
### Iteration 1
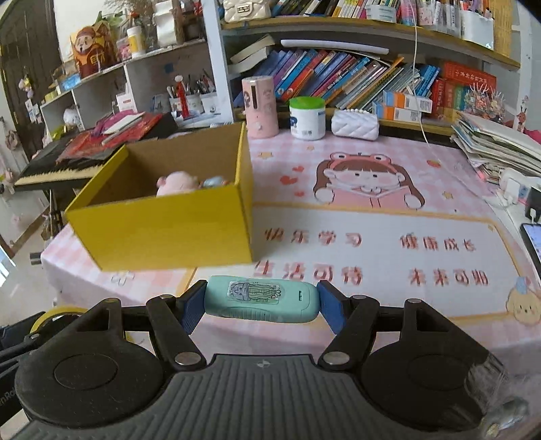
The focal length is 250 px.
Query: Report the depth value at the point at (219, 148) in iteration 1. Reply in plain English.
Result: The camera sees the point at (219, 148) in iteration 1 at a depth of 17.2 inches.
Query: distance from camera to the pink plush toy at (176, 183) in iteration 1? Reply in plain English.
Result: The image puts the pink plush toy at (176, 183) in iteration 1 at a depth of 12.4 inches.

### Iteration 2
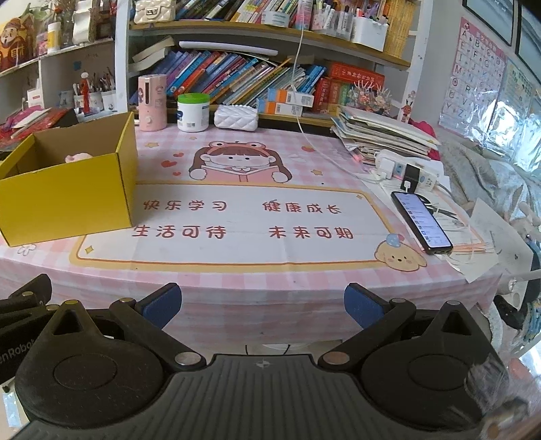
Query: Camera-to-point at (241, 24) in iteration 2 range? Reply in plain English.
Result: The range from the camera to the point at (241, 24) in iteration 2 is 22.1 inches.
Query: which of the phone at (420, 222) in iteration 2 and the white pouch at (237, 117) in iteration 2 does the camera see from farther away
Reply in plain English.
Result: Comparing how far the phone at (420, 222) in iteration 2 and the white pouch at (237, 117) in iteration 2 are from the camera, the farther is the white pouch.
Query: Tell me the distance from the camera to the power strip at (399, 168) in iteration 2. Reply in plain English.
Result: The z-distance from the camera to the power strip at (399, 168) in iteration 2 is 22.1 inches.
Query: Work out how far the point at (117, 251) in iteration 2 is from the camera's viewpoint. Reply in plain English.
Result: From where the picture was taken, the point at (117, 251) in iteration 2 is about 11.8 inches away.
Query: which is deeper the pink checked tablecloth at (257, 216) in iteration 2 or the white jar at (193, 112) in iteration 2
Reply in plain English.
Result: Between the white jar at (193, 112) in iteration 2 and the pink checked tablecloth at (257, 216) in iteration 2, the one that lies farther from the camera is the white jar.
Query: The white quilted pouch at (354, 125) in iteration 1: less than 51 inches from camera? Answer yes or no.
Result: yes
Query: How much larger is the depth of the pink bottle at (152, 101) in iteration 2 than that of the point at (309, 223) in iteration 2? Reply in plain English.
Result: The pink bottle at (152, 101) in iteration 2 is more remote from the camera than the point at (309, 223) in iteration 2 by 7.6 inches.
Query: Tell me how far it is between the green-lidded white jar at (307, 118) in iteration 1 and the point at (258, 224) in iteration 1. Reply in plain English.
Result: The straight-line distance between the green-lidded white jar at (307, 118) in iteration 1 and the point at (258, 224) in iteration 1 is 13.4 inches.
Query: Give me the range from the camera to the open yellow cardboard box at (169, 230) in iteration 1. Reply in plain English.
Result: The open yellow cardboard box at (169, 230) in iteration 1 appears at a camera distance of 11.0 inches.
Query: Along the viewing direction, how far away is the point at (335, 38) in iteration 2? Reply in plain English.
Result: Measured from the camera, the point at (335, 38) in iteration 2 is 23.0 inches away.
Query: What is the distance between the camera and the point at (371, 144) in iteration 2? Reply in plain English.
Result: Seen from the camera, the point at (371, 144) in iteration 2 lies at a depth of 24.0 inches.
